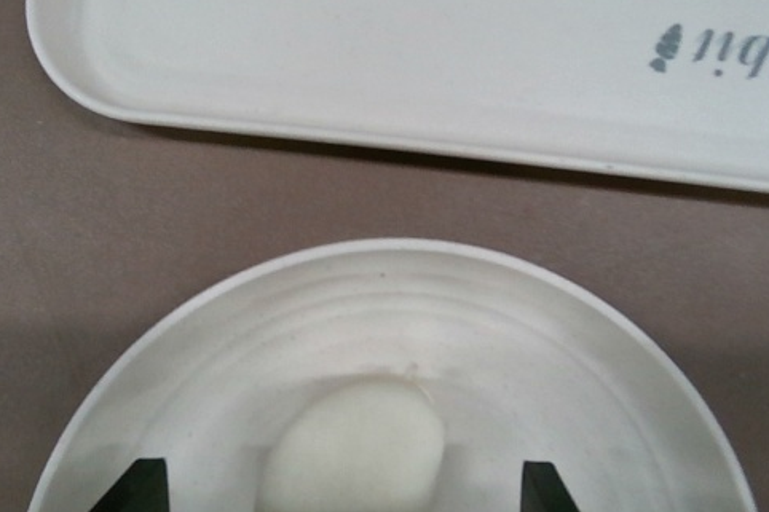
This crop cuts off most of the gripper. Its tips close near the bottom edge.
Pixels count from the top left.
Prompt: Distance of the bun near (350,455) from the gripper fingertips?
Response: 0.013m

